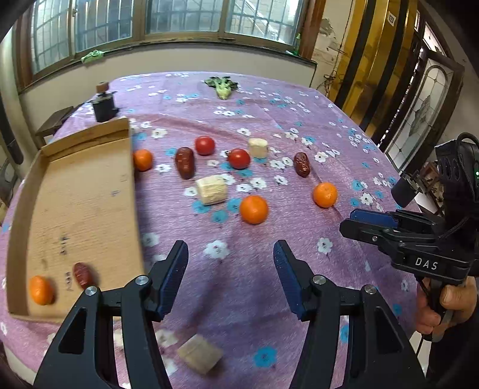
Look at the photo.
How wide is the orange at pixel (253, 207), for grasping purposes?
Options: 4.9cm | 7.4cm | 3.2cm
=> 3.2cm
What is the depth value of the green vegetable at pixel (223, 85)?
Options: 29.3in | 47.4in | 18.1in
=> 18.1in
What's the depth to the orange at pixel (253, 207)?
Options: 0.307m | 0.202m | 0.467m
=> 0.202m
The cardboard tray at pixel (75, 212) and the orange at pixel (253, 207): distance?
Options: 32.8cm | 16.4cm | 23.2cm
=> 23.2cm
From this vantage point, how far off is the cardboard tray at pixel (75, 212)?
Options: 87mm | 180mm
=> 180mm
